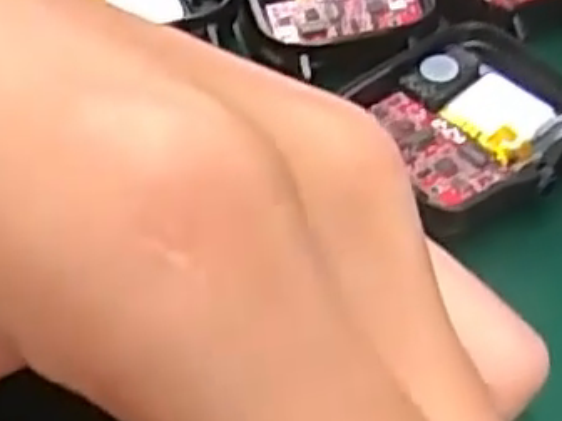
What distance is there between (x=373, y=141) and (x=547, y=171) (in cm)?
7.6

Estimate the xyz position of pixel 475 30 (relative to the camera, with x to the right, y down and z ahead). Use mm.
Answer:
(38, -35, 207)

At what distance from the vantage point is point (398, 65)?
20.1 centimetres

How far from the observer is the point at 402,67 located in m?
0.201

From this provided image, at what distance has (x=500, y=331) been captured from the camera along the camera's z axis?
0.481 ft

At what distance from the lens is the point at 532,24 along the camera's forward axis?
0.212 metres

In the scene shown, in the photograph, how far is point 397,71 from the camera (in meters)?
0.201

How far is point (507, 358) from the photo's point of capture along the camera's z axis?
0.478 feet

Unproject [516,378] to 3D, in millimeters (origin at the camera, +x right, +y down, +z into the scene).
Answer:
(32, 23, 146)

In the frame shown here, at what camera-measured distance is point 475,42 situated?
20.6 centimetres

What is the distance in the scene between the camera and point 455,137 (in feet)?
0.627

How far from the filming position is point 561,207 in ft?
0.598

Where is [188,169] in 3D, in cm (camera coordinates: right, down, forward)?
(-0.8, -0.4, 9.3)

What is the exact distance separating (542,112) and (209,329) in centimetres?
12.0
